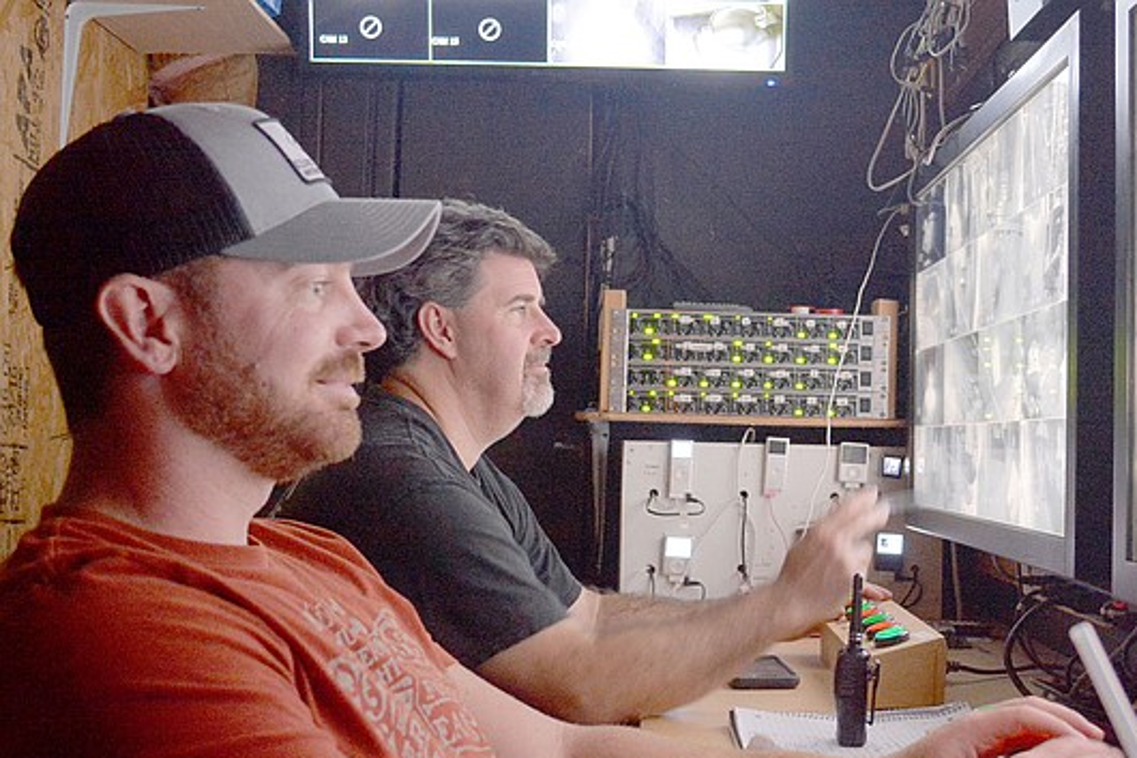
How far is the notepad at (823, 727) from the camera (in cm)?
152.5
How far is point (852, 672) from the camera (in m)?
1.417
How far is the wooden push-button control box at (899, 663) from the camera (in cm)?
170.9
